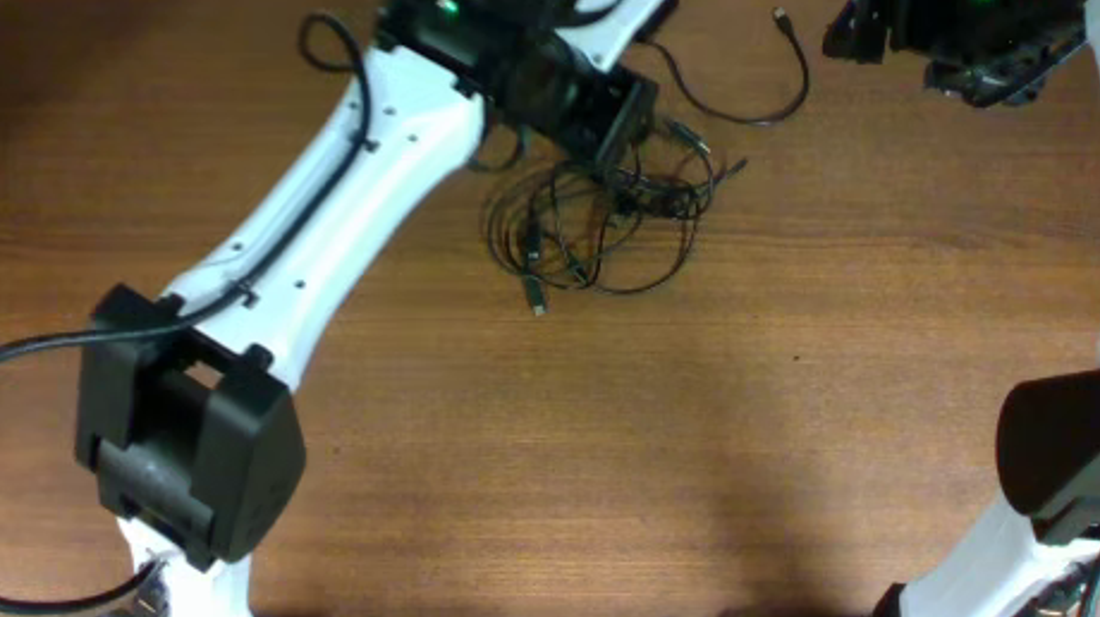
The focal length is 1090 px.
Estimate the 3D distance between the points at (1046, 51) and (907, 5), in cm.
10.0
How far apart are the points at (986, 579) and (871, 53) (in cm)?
30.6
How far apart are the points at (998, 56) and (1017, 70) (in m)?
0.034
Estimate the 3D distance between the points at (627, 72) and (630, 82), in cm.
0.7
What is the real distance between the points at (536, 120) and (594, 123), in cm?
4.1
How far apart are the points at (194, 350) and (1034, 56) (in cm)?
52.1
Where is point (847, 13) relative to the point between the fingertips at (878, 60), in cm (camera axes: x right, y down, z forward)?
-3.4, -2.6, -3.8
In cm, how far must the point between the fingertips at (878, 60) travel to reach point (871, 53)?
9.4
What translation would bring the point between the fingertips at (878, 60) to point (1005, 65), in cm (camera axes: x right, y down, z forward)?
4.2, 1.5, -9.3
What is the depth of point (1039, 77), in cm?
66.3
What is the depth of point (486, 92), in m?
0.547
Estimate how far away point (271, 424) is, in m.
0.453
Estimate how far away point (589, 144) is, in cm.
70.7
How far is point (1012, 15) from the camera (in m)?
0.600
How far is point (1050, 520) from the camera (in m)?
0.507
